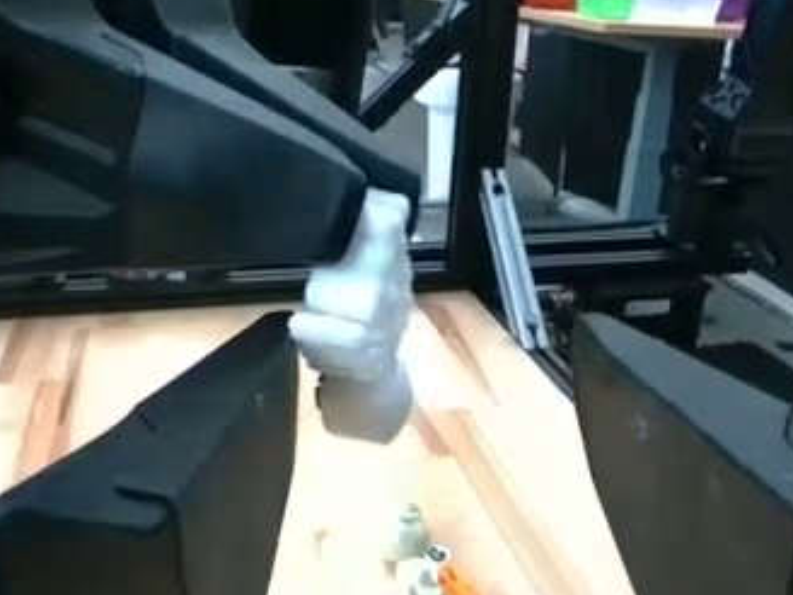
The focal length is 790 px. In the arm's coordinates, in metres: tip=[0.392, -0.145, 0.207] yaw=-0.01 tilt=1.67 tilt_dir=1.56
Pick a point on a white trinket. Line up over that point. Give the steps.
White trinket: pixel (361, 337)
Spot straight below the gripper: below the picture
Error right in the picture ≈ -0.011 m
Error up in the picture ≈ -0.010 m (as if seen from straight overhead; perspective puts the point's pixel above the landing spot)
Picture right, in the arm's axes = (cos(yaw), sin(yaw)) = (cos(-0.01), sin(-0.01)) = (1.000, -0.010)
Picture up, in the arm's axes = (-sin(yaw), cos(yaw)) = (0.010, 1.000)
Move = error right × picture right + error up × picture up = -0.011 × (1.000, -0.010) + (-0.010) × (0.010, 1.000) = (-0.011, -0.010) m
Target = tip + move = (0.392, -0.145) + (-0.011, -0.010) = (0.381, -0.155) m
Distance to move = √((-0.011)² + (-0.010)²) = 0.015 m
Lined up already (within 0.02 m)? 0.015 < 0.02, so yes
